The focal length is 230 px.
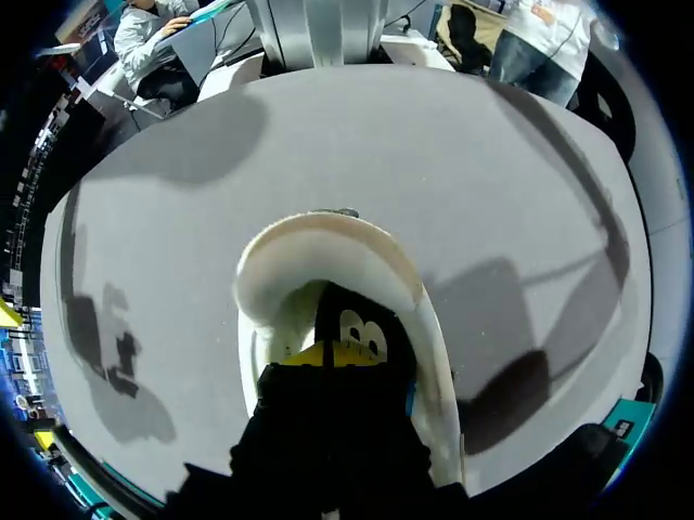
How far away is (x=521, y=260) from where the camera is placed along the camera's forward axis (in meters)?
0.158

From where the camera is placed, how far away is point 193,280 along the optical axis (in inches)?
6.51

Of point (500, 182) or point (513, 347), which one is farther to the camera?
point (500, 182)

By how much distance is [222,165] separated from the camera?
18.3 cm

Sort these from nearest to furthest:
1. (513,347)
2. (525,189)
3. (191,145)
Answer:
(513,347), (525,189), (191,145)

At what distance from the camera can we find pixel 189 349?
156 millimetres

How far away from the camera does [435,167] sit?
175 mm

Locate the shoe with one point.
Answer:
(326, 232)

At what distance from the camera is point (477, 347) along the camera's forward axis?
14.8 cm

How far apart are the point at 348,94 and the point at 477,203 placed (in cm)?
16.5

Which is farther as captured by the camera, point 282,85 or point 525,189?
point 282,85

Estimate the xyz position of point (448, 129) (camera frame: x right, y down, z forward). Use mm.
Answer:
(108, -129, 182)

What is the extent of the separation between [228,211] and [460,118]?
0.247 m

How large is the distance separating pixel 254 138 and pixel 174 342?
204 millimetres

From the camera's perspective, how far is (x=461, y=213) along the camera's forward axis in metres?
0.167

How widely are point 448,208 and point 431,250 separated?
0.040 metres

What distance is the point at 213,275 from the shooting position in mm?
165

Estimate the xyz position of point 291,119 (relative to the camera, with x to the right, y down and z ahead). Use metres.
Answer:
(-0.046, -0.135, 0.188)
